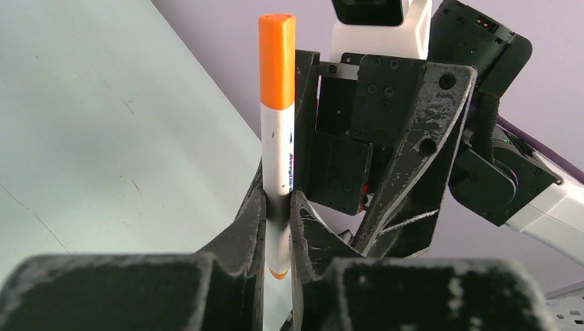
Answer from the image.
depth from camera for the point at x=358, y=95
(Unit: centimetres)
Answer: Roughly 19.2 centimetres from the viewpoint.
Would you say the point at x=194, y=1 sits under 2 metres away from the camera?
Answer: yep
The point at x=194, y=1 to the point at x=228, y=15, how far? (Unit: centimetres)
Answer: About 9.1 centimetres, straight-line.
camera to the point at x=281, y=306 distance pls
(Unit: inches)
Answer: Somewhere near 18.9 inches.
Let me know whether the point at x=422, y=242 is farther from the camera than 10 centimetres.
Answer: yep
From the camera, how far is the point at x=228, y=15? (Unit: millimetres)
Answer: Looks like 692 millimetres.
